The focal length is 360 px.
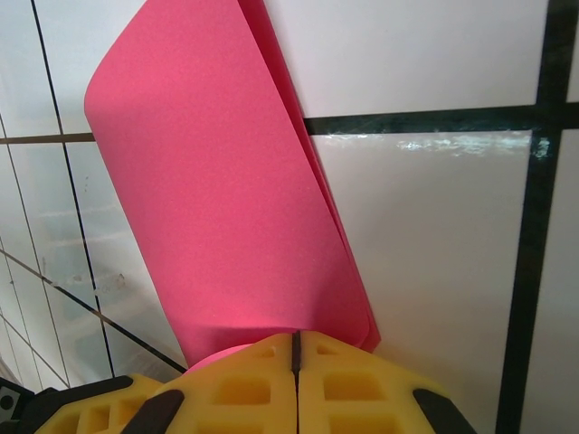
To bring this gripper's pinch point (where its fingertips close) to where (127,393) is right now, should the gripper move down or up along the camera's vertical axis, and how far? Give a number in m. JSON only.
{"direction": "down", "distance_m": 0.033}

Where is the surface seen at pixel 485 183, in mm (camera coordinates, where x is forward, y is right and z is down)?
(63, 35, -7)

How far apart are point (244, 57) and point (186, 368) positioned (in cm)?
12.7

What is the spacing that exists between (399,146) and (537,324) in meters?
0.041

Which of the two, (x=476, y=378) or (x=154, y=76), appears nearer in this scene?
(x=476, y=378)

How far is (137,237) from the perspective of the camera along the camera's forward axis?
0.151 meters

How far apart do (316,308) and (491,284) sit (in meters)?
0.044

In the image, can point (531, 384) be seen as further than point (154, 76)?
No

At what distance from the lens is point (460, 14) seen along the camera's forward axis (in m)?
0.059

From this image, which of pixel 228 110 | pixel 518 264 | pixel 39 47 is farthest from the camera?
pixel 39 47

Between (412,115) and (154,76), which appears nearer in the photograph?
(412,115)

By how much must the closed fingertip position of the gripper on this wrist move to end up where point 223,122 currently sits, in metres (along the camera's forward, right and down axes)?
(0.007, -0.021, -0.062)

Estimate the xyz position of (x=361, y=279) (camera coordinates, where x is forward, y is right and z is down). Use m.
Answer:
(0.085, 0.017, 0.014)

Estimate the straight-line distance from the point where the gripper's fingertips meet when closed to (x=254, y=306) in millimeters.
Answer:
24

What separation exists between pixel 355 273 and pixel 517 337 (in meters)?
0.034

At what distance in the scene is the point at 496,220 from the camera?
6.3 cm

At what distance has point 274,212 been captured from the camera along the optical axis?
0.096m

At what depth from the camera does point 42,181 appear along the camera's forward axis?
0.214 m

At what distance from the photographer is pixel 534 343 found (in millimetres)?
64

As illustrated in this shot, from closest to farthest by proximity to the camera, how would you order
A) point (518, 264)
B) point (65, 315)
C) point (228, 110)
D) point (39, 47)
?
point (518, 264) → point (228, 110) → point (39, 47) → point (65, 315)

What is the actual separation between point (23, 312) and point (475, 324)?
1.318ft

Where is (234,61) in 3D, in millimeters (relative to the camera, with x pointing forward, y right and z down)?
(90, -14, -40)

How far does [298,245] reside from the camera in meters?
0.094

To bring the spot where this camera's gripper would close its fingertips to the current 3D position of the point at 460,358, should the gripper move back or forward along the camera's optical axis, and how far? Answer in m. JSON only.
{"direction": "back", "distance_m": 0.019}

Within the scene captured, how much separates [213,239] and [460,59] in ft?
0.277

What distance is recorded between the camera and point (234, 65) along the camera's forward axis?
9.1cm

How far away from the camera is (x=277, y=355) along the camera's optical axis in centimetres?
7.7
